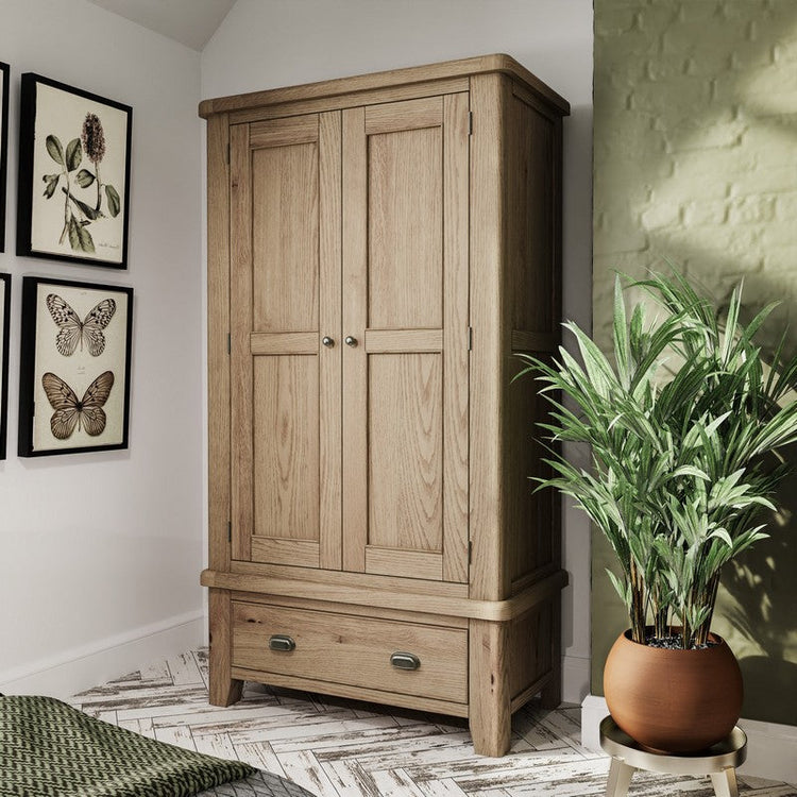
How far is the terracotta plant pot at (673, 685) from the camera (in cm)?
210.0
